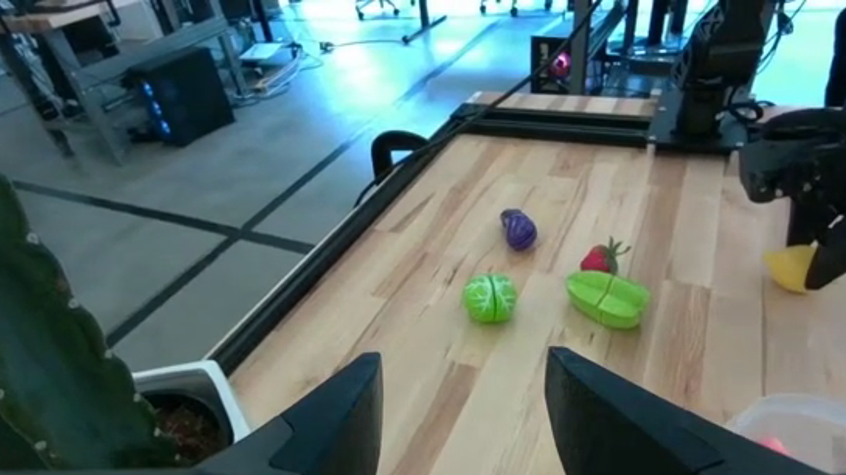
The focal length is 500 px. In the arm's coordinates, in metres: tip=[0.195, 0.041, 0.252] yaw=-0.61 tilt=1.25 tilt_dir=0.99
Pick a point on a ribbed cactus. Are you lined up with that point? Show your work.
Ribbed cactus: pixel (22, 379)
Going straight down, the gripper lands: below the image
Offset right in the image ≈ -0.165 m
Offset up in the image ≈ 0.052 m
Image right, in the arm's axes = (cos(yaw), sin(yaw)) = (cos(-0.61), sin(-0.61)) = (0.820, -0.573)
Image up, in the arm's axes = (-sin(yaw), cos(yaw)) = (0.573, 0.820)
Move = offset right · image right + offset up · image up = -0.165 · (0.820, -0.573) + 0.052 · (0.573, 0.820) = (-0.106, 0.137) m
New position = tip + move = (0.195, 0.041) + (-0.106, 0.137) = (0.089, 0.178) m
Distance to move = √((-0.106)² + 0.137²) = 0.173 m
Lined up (within 0.02 m)? 0.173 ≥ 0.02, so no
